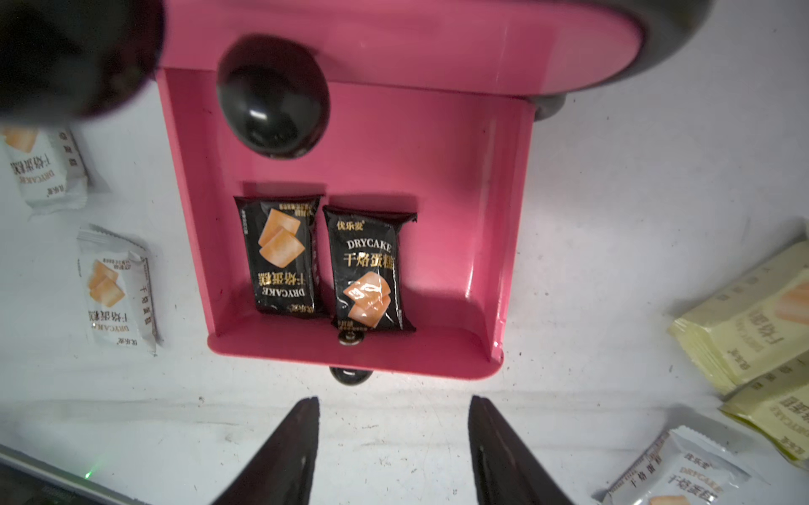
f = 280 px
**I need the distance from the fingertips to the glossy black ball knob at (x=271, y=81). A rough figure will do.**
4 inches.

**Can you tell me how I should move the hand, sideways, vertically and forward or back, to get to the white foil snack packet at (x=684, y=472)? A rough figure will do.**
Right 8 inches / down 5 inches / forward 2 inches.

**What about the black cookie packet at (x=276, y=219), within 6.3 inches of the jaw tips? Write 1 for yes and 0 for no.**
1

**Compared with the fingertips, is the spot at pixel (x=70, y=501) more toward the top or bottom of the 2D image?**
Bottom.

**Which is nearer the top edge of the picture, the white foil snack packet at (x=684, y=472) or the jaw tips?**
The jaw tips.

